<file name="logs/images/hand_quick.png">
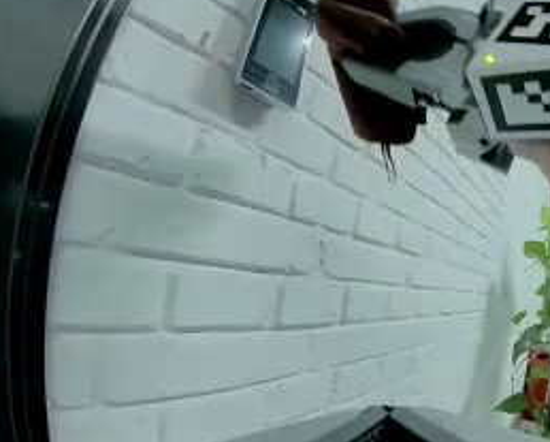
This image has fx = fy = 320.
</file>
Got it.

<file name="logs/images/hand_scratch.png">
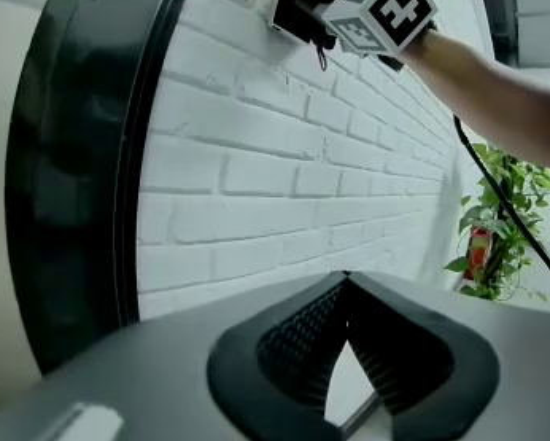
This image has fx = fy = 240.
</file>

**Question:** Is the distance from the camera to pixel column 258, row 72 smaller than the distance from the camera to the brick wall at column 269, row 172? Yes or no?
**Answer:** yes

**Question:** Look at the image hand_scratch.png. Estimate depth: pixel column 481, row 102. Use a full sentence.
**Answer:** Judging by eye, pixel column 481, row 102 is 17.0 cm from the camera.

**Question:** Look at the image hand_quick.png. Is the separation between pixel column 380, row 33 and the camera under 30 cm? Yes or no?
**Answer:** yes

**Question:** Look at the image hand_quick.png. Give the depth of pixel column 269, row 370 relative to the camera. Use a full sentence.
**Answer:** The distance between the lens and pixel column 269, row 370 is 36.7 cm.

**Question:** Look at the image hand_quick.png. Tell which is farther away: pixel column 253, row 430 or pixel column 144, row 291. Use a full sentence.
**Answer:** Between pixel column 144, row 291 and pixel column 253, row 430, the one that lies farther from the camera is pixel column 253, row 430.

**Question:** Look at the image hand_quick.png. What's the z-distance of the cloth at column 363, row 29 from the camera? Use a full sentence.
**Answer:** The depth of the cloth at column 363, row 29 is 20.4 cm.

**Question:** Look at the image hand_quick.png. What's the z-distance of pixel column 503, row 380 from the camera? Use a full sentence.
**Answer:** Pixel column 503, row 380 appears at a camera distance of 127.0 cm.

